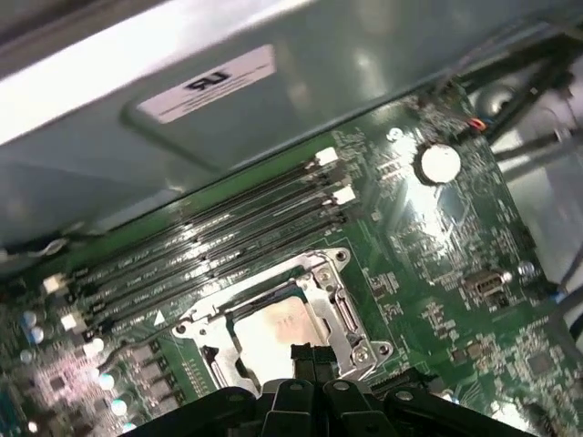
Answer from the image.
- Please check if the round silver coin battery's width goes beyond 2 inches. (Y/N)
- N
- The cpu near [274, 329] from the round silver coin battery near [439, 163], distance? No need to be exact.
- 5 inches
